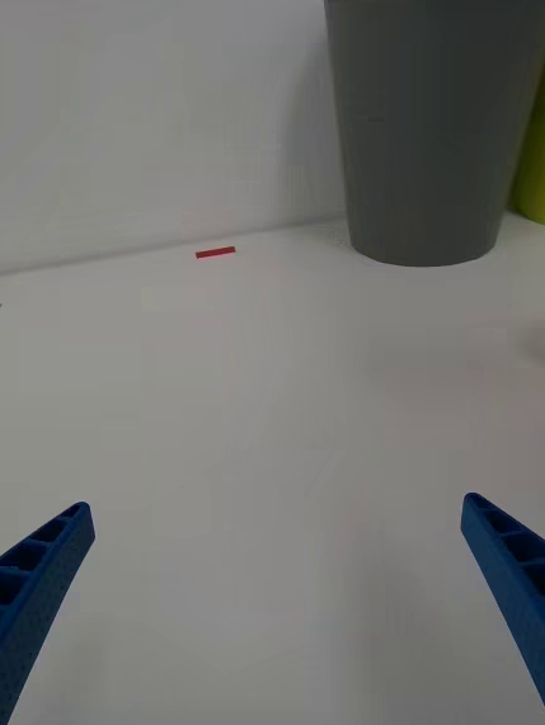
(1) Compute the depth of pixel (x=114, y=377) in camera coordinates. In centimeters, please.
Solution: Approx. 38.6 cm
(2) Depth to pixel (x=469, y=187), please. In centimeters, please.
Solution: Approx. 44.1 cm
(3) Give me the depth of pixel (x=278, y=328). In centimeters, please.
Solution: Approx. 42.0 cm
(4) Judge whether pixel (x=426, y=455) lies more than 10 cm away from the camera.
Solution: Yes
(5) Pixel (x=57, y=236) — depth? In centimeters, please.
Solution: Approx. 57.8 cm
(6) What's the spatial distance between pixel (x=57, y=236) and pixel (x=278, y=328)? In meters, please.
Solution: Approx. 0.319 m
